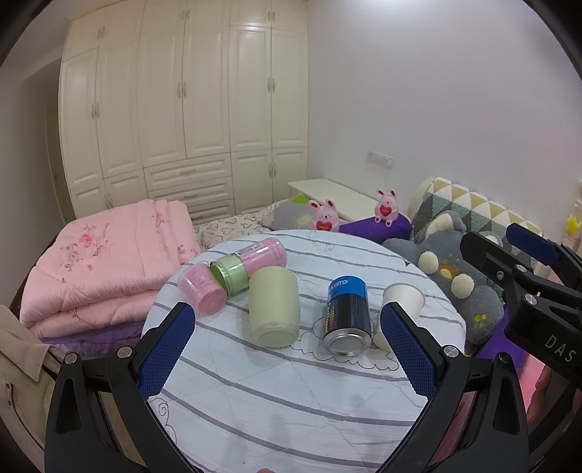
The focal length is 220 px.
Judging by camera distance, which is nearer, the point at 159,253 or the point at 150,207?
the point at 159,253

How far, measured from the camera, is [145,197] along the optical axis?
1627mm

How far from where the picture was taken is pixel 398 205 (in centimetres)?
130.4

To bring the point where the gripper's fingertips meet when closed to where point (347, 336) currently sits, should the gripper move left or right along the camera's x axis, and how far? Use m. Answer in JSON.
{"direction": "right", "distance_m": 0.074}

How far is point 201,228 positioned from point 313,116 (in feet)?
4.673

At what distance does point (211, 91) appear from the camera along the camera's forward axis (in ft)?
4.856

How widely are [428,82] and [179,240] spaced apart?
61.84 inches

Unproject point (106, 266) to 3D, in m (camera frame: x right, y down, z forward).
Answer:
(-0.686, 0.104, 0.649)

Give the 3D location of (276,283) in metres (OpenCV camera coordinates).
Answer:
(-0.012, 0.061, 0.309)

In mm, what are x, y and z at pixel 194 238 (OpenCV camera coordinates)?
(-466, -4, 1085)

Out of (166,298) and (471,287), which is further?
(471,287)

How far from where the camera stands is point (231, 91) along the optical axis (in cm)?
155.3

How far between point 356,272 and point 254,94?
1.841 meters

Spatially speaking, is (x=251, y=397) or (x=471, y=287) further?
(x=471, y=287)

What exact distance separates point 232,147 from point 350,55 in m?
1.265

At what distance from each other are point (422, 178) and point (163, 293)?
52.19 inches

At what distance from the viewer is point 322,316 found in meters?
0.336

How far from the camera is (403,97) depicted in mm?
1011

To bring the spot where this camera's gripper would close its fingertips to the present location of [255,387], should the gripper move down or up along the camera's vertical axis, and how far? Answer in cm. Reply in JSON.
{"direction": "down", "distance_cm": 14.6}

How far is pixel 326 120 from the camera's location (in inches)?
68.32

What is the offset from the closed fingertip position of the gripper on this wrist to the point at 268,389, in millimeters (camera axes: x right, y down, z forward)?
(-20, 147, 97)

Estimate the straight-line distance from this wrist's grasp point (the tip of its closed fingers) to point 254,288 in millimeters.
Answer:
192

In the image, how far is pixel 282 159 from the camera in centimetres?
205.9

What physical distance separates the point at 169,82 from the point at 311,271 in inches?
72.55

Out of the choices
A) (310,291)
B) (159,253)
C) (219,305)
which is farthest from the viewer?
(159,253)

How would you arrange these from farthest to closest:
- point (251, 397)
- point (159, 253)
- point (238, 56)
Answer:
point (238, 56) → point (159, 253) → point (251, 397)

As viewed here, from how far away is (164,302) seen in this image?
1.145 feet
